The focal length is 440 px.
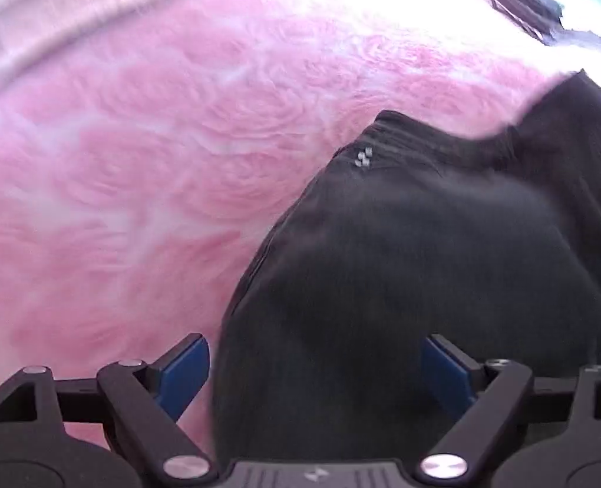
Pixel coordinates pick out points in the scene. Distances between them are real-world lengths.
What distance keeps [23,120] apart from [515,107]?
581 millimetres

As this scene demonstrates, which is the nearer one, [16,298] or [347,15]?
[16,298]

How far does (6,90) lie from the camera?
474 mm

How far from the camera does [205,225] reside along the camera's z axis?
33.8 centimetres

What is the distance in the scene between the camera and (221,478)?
0.062 metres

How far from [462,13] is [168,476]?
0.799 metres

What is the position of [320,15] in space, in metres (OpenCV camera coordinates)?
(0.028, -0.349, 0.614)

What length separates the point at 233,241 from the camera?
32.7 centimetres

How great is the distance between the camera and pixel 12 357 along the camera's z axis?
0.255m

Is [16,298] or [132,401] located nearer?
[132,401]

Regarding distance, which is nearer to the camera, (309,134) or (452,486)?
(452,486)

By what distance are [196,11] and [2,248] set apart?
19.16 inches

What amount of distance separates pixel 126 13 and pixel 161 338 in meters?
0.541

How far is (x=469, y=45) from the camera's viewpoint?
22.56 inches

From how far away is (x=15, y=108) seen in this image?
1.478 ft

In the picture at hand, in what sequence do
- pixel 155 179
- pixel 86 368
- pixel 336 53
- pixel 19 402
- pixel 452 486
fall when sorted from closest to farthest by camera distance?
pixel 452 486, pixel 19 402, pixel 86 368, pixel 155 179, pixel 336 53

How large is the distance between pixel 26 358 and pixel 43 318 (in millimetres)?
34

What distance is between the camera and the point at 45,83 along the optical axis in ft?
1.582

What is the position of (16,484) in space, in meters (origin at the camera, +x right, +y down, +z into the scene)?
(-0.044, 0.037, 0.050)

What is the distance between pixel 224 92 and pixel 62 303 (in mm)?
290

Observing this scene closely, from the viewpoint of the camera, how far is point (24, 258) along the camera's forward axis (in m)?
0.312

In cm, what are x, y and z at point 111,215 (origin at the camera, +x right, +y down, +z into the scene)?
(-15.8, -2.4, 34.5)

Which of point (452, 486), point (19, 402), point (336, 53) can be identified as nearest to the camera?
point (452, 486)
